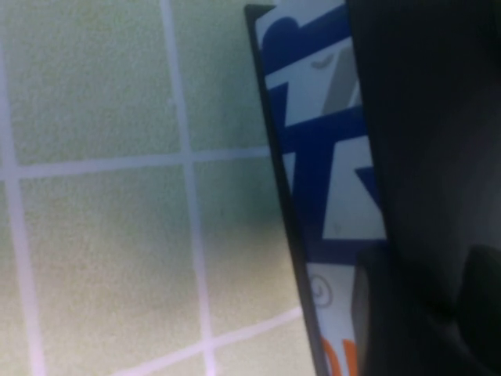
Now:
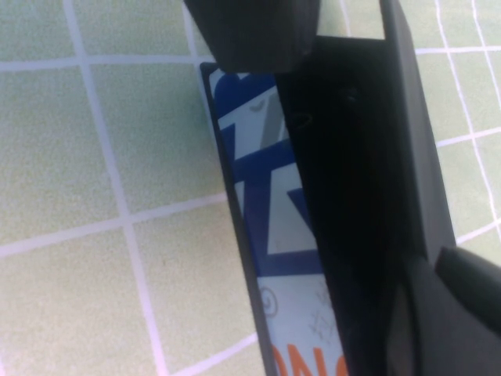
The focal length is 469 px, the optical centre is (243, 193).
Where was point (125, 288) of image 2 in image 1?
[178, 234]
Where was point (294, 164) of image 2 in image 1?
moved
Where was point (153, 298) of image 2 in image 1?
[205, 249]
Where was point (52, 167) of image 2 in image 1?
[114, 82]
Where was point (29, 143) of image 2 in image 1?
[91, 50]
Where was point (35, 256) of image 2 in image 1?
[86, 182]
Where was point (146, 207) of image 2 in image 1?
[209, 146]
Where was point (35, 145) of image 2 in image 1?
[98, 53]
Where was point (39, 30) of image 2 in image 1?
out of view
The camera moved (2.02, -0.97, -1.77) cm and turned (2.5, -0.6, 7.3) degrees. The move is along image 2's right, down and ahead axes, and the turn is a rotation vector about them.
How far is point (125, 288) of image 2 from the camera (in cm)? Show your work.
In image 1: (178, 234)
Lens distortion: small
Without the rotation = (178, 234) rotated by (-2.5, 0.6, -7.3) degrees = (190, 262)
Parallax in x = 190 - 125 = 65 px
Pixels from centre = 190 - 243 = -53 px
Depth = (focal length * move right - pixels from centre * move ahead) / parallax = (469 * 2.02 - (-53) * (-1.77)) / 65 = (947.38 - 93.81) / 65 = 853.57 / 65 = 13.1 cm
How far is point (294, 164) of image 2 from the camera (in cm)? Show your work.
In image 1: it moved, so can't triangulate
Depth ≈ 12.5 cm
